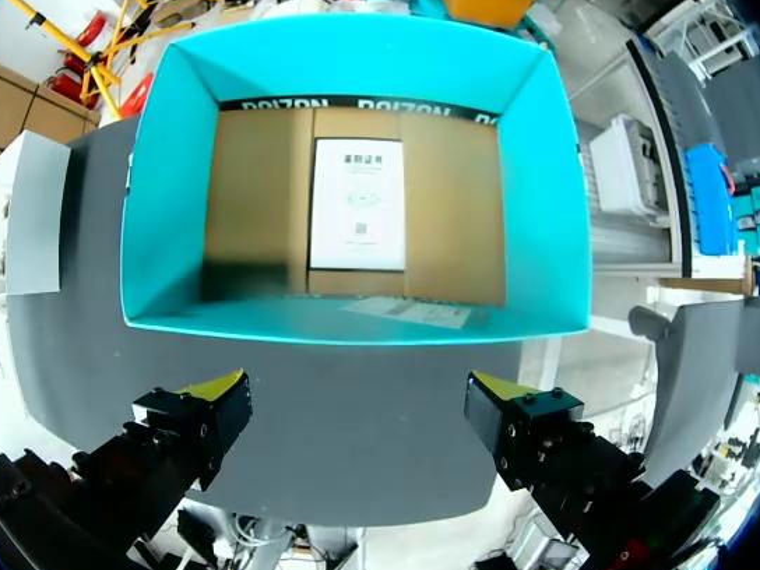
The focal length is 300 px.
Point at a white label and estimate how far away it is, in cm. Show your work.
Pixel: (359, 200)
Opposite edges: (312, 205), (404, 205)
Span in pixels = 404 - 312 = 92 px
True span ≈ 11.1 cm
Distance from the camera = focal length · true span / span in pixels = 300 · 11.1 / 92 = 36.2 cm
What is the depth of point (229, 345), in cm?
34.8
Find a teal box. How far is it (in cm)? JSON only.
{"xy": [333, 56], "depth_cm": 24.9}
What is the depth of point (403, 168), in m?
0.346
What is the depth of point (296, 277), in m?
0.345
